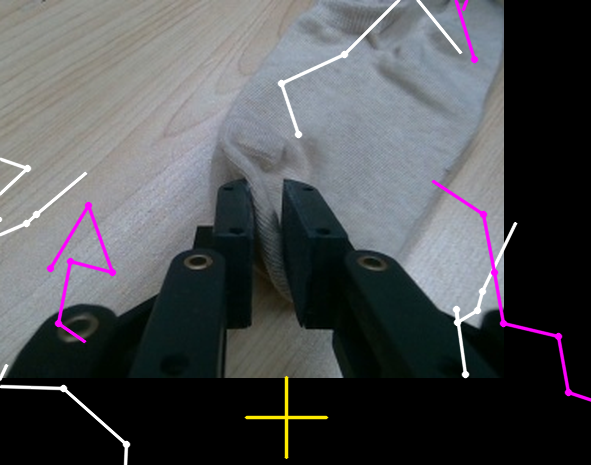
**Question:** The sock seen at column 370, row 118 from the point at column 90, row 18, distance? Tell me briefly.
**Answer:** Around 14.4cm, point to point.

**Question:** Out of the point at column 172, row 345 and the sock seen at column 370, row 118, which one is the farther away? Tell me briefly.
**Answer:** Farther: the sock seen at column 370, row 118

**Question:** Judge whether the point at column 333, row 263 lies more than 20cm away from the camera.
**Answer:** No.

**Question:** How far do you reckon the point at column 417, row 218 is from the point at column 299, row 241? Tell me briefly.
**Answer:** Roughly 5.8cm in a straight line.

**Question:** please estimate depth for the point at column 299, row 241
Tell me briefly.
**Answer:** Roughly 8.2cm.

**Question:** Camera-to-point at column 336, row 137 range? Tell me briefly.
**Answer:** Looks like 12.3cm.

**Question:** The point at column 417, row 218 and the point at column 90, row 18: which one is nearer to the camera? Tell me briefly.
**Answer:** the point at column 417, row 218

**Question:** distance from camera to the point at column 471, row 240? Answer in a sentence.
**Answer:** It's 13.1cm away.

